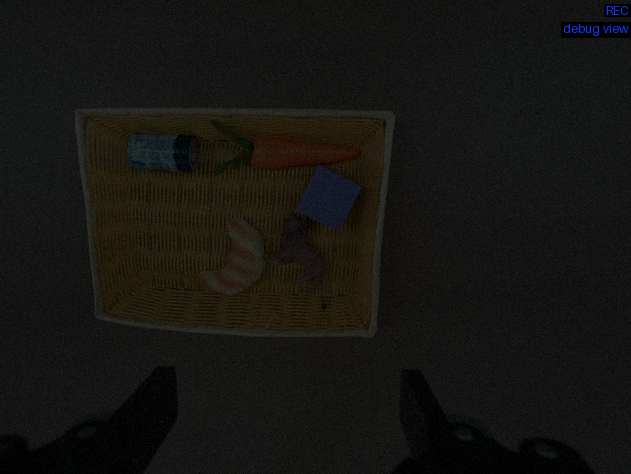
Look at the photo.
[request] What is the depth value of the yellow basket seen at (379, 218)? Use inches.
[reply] 18.6
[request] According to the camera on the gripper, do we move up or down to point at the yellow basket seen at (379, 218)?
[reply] up
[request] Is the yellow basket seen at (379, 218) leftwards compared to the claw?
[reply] no
